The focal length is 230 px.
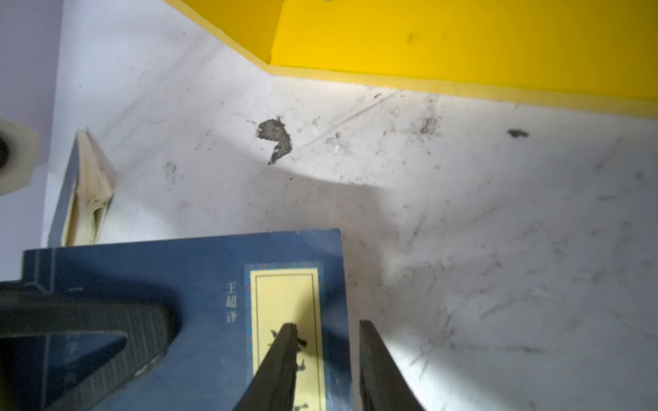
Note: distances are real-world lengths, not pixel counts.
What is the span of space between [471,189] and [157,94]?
27.1 centimetres

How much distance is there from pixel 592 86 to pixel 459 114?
0.037 m

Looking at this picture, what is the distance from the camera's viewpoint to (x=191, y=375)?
104mm

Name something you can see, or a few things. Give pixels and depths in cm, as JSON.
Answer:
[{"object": "yellow label", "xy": [283, 298], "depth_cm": 10.0}]

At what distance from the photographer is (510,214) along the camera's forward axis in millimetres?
89

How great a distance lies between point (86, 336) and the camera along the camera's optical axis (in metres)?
0.098

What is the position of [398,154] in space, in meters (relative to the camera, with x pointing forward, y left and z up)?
(0.110, -0.032, 0.022)

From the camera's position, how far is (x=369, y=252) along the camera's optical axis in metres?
0.116

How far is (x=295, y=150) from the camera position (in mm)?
138

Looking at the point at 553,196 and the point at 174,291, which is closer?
the point at 553,196

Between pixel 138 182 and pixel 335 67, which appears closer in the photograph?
pixel 335 67

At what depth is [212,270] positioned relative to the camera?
0.104 metres

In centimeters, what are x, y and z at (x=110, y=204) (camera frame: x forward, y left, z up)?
(26.6, 25.4, 0.1)

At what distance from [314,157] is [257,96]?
6.3cm

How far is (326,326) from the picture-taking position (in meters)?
0.097

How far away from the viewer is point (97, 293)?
104 mm

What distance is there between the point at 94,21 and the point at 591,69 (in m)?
0.509
